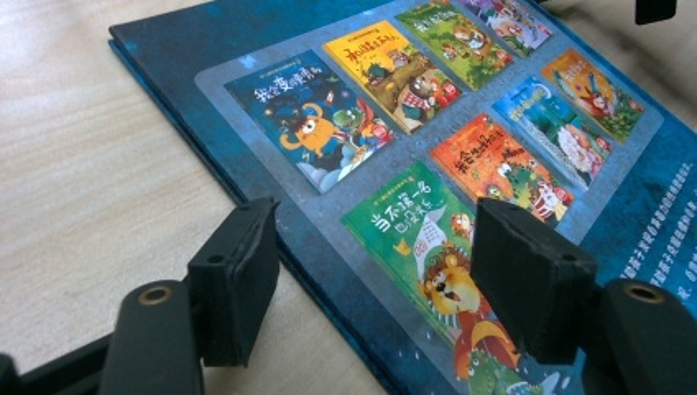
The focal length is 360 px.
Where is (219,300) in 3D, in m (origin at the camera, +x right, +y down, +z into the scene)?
(-0.023, 0.018, 0.064)

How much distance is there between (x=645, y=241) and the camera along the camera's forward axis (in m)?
0.15

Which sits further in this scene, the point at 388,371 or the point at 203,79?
the point at 203,79

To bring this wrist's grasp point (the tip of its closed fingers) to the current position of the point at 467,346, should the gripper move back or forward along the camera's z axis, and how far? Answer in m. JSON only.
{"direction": "back", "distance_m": 0.020}

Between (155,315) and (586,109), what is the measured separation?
0.21 metres

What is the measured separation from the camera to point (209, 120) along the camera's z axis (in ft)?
0.35

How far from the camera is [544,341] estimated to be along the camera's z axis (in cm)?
6.8

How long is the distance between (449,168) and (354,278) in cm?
5.9

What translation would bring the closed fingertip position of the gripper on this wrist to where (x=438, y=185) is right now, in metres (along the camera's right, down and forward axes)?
(0.021, -0.012, 0.009)

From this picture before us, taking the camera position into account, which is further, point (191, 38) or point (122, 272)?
point (191, 38)

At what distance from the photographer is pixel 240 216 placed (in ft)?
0.27

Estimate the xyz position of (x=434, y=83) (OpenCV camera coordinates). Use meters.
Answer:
(0.039, -0.052, 0.160)

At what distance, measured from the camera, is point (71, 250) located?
0.10 meters

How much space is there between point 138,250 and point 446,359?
3.58 inches

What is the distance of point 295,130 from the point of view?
11.5 centimetres

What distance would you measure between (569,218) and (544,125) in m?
0.05

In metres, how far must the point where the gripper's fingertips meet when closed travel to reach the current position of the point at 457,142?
0.05

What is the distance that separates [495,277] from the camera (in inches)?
3.29

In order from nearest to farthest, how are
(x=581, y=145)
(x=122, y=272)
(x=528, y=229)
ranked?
(x=528, y=229) → (x=122, y=272) → (x=581, y=145)

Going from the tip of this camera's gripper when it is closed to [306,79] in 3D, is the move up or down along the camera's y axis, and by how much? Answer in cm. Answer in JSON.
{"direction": "up", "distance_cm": 5.1}

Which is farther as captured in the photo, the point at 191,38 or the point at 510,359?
the point at 191,38

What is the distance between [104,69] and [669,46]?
0.35 m

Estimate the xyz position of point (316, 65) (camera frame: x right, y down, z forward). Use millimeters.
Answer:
(-13, -51, 138)

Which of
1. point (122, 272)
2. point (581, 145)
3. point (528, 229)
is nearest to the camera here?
point (528, 229)

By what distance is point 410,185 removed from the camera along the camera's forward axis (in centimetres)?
11.7

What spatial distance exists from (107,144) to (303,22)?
0.306 ft

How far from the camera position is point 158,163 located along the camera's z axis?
0.383ft
